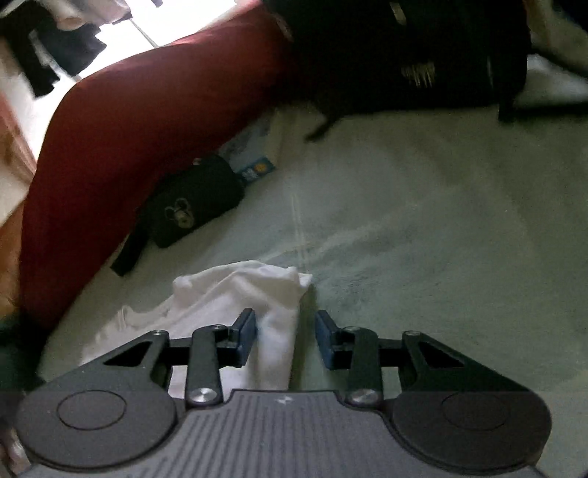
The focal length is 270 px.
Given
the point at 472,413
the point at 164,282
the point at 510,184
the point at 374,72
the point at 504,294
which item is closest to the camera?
the point at 472,413

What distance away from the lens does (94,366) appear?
0.201 feet

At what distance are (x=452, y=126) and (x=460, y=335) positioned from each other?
0.220m

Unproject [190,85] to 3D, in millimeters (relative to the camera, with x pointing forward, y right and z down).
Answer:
(432, -179, -322)

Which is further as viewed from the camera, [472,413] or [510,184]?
[510,184]

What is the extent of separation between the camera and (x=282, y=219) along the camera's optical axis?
11.25 inches

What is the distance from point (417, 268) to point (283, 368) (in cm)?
10.3

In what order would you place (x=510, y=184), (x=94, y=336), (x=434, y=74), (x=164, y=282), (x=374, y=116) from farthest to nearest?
(x=94, y=336) → (x=164, y=282) → (x=374, y=116) → (x=434, y=74) → (x=510, y=184)

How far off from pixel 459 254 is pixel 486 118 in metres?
0.176

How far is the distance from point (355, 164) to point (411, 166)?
66 mm

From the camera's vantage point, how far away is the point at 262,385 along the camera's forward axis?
0.482 ft

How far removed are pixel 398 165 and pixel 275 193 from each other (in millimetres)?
152

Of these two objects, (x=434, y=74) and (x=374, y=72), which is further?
(x=374, y=72)

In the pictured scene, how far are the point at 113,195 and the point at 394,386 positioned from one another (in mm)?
718

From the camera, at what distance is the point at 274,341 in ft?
0.535

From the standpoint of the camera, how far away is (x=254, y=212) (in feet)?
1.088

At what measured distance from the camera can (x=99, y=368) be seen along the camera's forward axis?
0.061 meters

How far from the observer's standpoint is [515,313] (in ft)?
0.336

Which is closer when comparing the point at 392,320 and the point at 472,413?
the point at 472,413

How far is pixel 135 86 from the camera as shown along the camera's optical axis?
0.430m

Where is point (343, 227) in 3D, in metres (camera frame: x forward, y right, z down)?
(0.225, 0.050, -0.022)

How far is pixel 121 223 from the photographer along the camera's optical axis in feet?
2.148

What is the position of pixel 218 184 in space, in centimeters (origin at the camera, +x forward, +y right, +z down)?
(35.0, -8.7, -9.2)
